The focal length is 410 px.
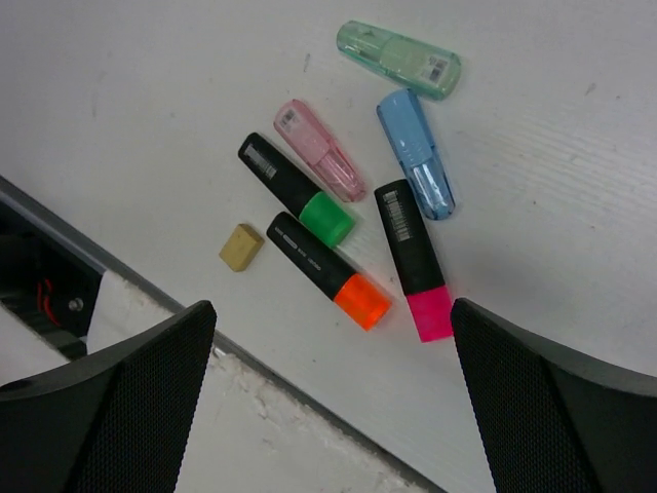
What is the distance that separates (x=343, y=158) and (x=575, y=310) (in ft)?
0.562

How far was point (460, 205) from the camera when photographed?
0.255m

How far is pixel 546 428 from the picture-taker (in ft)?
0.274

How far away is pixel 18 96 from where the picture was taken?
416mm

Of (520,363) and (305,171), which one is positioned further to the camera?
(305,171)

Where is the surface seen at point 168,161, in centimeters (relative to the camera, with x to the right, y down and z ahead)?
(-14.4, -7.8, 34.4)

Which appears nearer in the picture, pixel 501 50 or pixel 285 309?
pixel 501 50

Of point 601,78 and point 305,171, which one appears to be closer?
point 601,78

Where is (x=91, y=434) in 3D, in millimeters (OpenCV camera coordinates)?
(-46, 34, 75)

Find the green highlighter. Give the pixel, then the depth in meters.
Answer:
[296, 188], 0.283 meters

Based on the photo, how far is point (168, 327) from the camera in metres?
0.114

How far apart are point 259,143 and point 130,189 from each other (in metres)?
0.150

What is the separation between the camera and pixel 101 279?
38.2 centimetres

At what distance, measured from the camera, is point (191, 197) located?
1.109 ft

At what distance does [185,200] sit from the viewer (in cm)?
34.1

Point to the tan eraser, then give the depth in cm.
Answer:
(241, 248), 30.9 cm

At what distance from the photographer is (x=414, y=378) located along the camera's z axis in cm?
27.7

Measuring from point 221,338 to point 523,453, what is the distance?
28.8 cm

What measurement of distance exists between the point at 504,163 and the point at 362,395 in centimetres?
18.5
